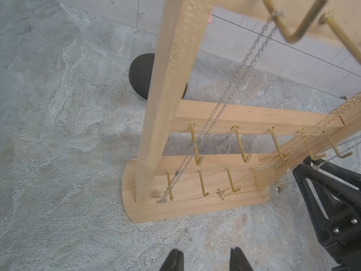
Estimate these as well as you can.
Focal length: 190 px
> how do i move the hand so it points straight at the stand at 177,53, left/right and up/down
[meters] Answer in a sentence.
Move 0.013 meters left and 0.083 meters up.
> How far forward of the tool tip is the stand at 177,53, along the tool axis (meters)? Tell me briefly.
Looks like 0.029 meters.
